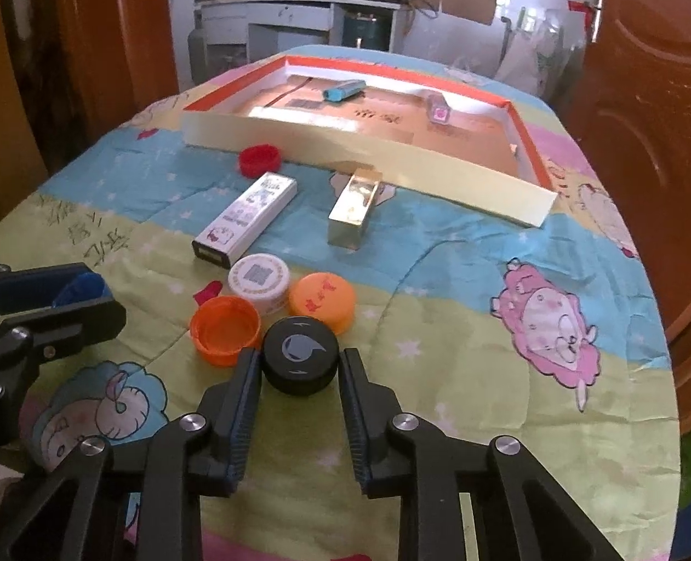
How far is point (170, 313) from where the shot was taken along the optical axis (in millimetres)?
146

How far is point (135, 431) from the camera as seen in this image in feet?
0.348

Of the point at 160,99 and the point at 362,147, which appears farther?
the point at 160,99

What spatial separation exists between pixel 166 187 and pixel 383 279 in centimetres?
16.4

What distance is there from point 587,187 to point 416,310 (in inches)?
11.60

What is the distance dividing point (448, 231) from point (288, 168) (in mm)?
122

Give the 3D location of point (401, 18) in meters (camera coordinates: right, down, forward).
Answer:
(0.342, -1.338, 1.347)

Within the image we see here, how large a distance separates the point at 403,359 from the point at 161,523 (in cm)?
11.7

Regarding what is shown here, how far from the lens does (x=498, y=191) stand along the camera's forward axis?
21.0 cm

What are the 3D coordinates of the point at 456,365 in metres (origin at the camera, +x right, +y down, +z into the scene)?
(0.051, 0.038, 0.144)

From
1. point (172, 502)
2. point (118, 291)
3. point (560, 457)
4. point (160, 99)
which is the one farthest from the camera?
point (160, 99)

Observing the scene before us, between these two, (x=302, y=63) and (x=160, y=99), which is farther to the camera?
(x=302, y=63)

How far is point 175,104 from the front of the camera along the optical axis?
1.016 ft

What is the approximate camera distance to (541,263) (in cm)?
19.6

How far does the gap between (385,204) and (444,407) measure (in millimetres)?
133

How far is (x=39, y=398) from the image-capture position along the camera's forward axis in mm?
102

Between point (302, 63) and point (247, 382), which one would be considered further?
point (302, 63)

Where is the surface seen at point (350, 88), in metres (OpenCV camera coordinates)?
(0.011, -0.216, 0.340)

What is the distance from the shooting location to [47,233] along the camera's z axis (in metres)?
0.167

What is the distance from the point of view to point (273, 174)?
21.2 centimetres

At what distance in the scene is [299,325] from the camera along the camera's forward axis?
0.420 ft

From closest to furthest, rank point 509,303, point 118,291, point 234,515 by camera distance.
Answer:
point 234,515
point 118,291
point 509,303

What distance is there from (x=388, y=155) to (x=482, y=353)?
14.1 cm
